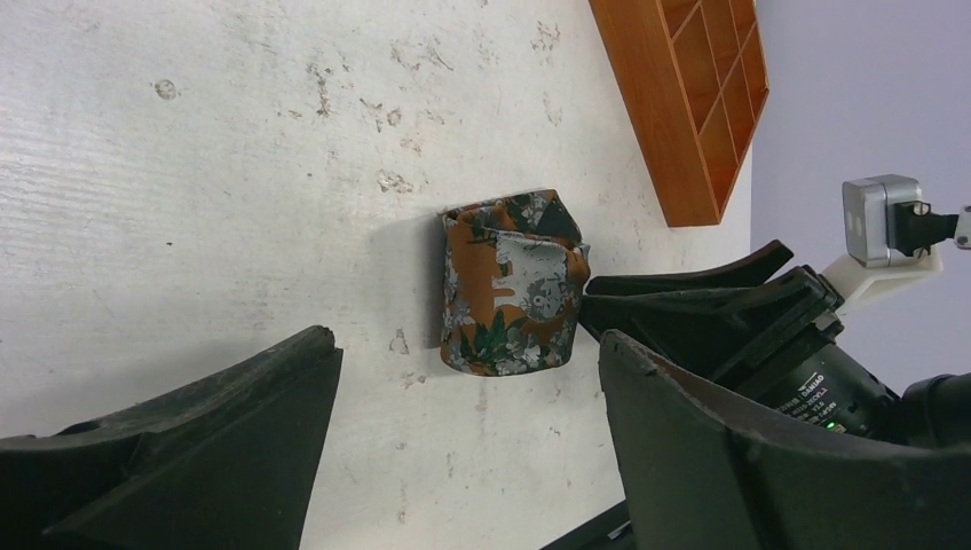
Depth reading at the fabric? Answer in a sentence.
From the lens, the fabric is about 0.23 metres away.
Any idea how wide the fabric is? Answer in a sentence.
To grasp the fabric, the gripper must open about 0.07 metres.
